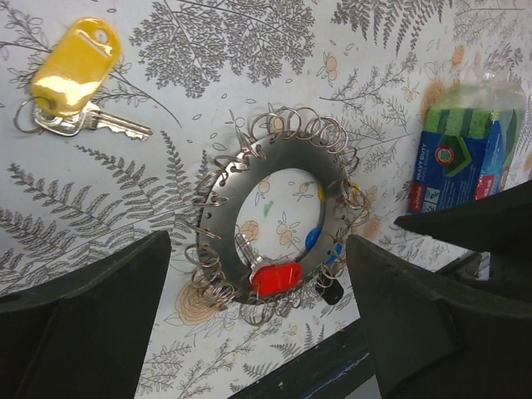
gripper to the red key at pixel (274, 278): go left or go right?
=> Right.
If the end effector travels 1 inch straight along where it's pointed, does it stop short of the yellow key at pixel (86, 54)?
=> Yes.
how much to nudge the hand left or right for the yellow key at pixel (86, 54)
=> 7.8 centimeters to the left.
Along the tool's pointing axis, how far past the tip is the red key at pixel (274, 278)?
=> 3.6 centimeters.
